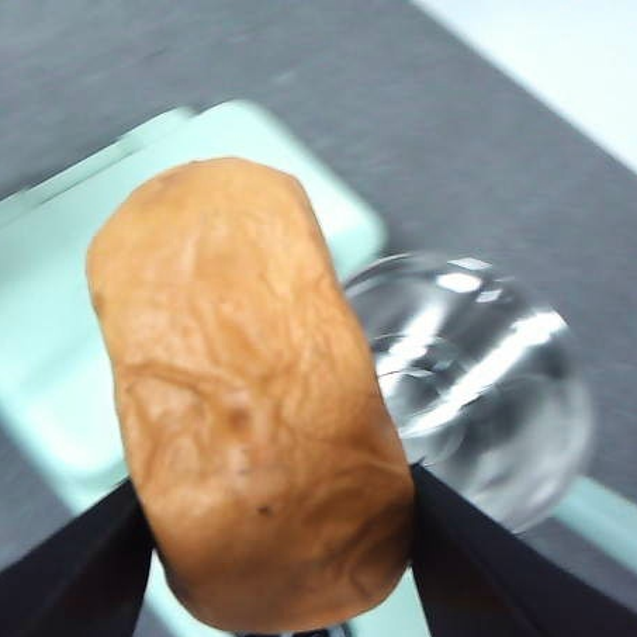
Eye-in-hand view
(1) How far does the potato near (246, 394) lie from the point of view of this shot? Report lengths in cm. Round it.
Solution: 10 centimeters
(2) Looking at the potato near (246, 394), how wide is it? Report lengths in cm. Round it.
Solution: 4 centimeters
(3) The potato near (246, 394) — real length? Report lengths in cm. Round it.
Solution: 9 centimeters
